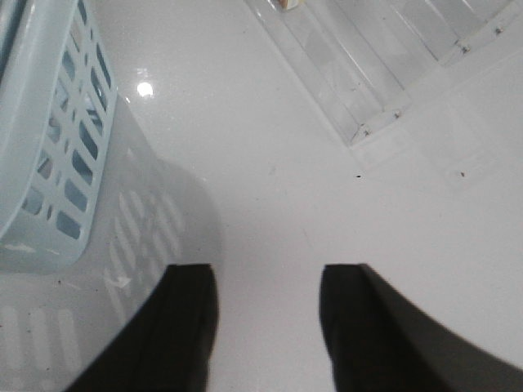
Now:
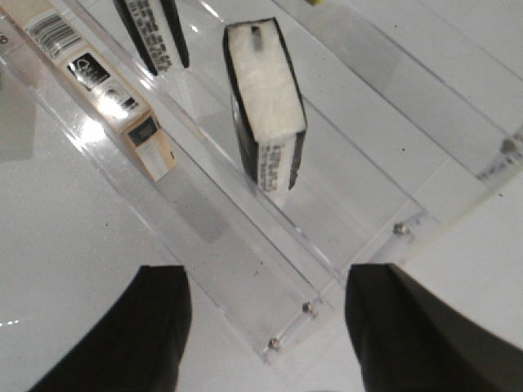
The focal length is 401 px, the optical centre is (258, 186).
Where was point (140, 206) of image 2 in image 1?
[269, 29]
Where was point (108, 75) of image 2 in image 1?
out of view
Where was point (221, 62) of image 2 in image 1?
out of view
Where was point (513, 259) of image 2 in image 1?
out of view
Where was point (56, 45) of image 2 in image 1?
out of view
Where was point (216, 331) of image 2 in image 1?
[314, 125]
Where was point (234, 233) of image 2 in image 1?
[339, 64]
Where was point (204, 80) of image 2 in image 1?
out of view
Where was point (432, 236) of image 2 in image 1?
[497, 100]
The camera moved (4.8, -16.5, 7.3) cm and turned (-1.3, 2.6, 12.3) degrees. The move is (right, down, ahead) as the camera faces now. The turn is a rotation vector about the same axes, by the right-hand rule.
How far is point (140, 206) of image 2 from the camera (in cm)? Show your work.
Match in image 1: (269, 29)
Lens distortion: small
Corrected for the turn = (269, 29) rotated by (1.3, -2.6, -12.3) degrees = (216, 21)
Shift in y = 21 - 206 = -185 px
Pixels from centre = 21 - 186 = -165 px
Depth = (focal length * move down - pixels from centre * move ahead) / shift = (401 * (-16.5) - (-165) * 7.3) / (-185) = (-6616.5 - (-1204.5)) / (-185) = -5412 / (-185) = 29.3 cm
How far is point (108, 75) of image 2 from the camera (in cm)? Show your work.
Match in image 1: out of view, so can't triangulate
Depth: about 22.7 cm
